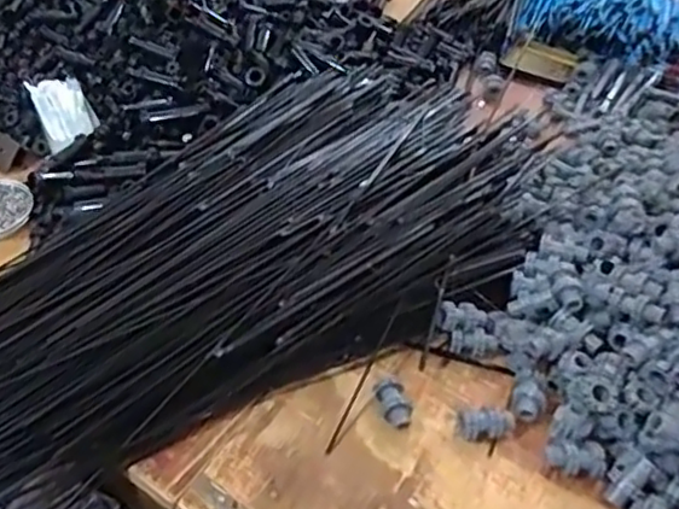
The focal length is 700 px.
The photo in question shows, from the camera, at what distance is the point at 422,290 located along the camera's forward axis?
0.620 metres

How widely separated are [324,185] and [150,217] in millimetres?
164

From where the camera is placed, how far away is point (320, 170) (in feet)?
2.220

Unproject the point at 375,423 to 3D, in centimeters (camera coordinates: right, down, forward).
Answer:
(2.3, 12.5, 56.8)

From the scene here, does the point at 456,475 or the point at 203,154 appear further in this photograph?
the point at 203,154

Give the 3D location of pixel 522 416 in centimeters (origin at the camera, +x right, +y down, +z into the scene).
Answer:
(13.1, 11.7, 58.2)

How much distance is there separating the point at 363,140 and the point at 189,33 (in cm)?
30.7

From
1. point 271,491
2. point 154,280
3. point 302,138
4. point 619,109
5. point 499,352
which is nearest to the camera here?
point 271,491

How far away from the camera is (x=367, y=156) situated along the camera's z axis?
694 millimetres

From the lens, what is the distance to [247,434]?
547 millimetres

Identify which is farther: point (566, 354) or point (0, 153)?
point (0, 153)

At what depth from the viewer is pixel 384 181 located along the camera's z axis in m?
0.664

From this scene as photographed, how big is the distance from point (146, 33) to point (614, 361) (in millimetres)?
629

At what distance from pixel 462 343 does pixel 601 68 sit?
55.1 centimetres

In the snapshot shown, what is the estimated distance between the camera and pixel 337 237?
612mm

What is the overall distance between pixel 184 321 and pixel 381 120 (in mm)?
325

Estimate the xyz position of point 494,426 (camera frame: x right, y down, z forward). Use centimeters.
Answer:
(10.8, 12.1, 56.3)

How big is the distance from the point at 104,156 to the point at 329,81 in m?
0.270

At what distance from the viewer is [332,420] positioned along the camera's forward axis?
0.561 metres

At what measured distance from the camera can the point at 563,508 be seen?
0.543m

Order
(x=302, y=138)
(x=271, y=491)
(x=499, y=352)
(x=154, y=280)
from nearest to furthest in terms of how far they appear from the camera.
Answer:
1. (x=271, y=491)
2. (x=154, y=280)
3. (x=499, y=352)
4. (x=302, y=138)

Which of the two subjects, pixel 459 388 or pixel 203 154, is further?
pixel 203 154

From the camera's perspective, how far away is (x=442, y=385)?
2.003 feet
